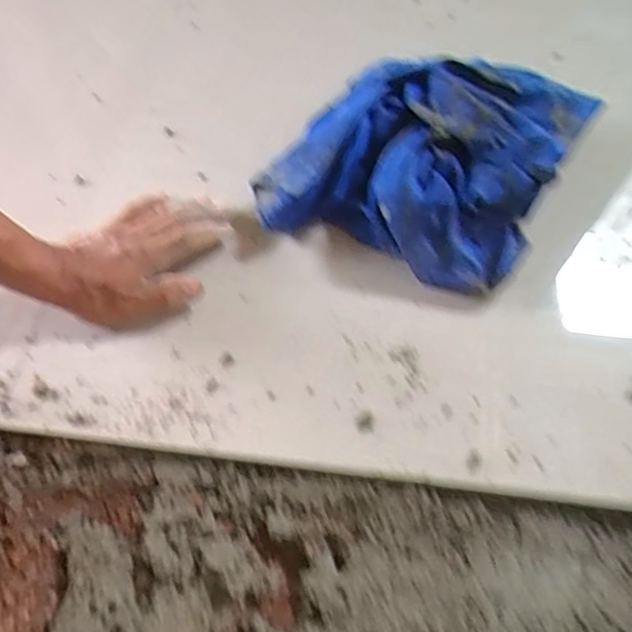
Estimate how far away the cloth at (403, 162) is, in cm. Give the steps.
Endpoints: (261, 171), (519, 258)
True size: about 24.1 cm
Apparent size = sqrt((519 - 261)^2 + (258 - 171)^2) = 272 px
Focal length: about 550 px
Distance from the camera = focal length * true size / apparent size = 550 * 24.1 / 272 = 48.7 cm
